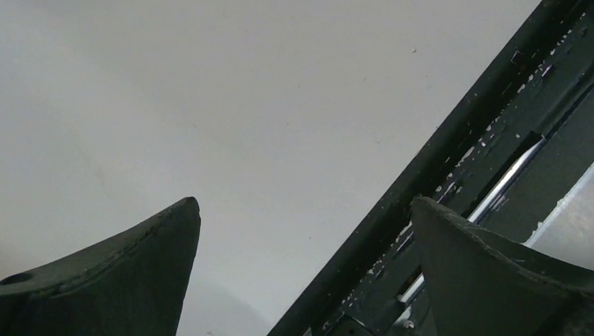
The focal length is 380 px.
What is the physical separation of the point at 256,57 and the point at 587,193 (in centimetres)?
38.4

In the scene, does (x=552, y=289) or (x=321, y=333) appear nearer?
(x=552, y=289)

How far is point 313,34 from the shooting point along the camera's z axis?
357 millimetres

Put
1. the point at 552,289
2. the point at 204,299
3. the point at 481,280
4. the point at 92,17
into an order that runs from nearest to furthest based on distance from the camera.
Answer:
the point at 552,289, the point at 481,280, the point at 92,17, the point at 204,299

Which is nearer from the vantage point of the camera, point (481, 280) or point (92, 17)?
point (481, 280)

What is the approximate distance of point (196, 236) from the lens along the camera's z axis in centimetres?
14.7

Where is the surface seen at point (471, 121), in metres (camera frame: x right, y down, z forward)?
(0.183, -0.049, 0.387)

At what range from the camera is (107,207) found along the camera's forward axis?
1.216ft

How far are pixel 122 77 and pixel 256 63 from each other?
0.12 m

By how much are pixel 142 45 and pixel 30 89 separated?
108 millimetres

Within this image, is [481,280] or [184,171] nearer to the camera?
[481,280]

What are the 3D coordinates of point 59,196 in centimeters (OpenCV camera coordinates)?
(-22.5, 2.7, 36.6)

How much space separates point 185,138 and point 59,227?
0.15 m

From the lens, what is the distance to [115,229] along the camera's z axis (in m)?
0.38

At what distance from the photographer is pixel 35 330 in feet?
0.20

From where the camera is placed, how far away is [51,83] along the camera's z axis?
34.8 cm

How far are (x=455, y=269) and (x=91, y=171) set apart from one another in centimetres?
35.3

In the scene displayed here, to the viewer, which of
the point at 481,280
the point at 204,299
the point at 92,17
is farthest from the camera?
the point at 204,299

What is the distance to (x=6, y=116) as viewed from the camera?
0.35m

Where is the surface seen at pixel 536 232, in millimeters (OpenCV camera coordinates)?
(263, 70, 406)

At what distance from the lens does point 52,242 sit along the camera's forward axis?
1.222ft

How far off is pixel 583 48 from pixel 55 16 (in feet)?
1.68

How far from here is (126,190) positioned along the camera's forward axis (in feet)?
1.21
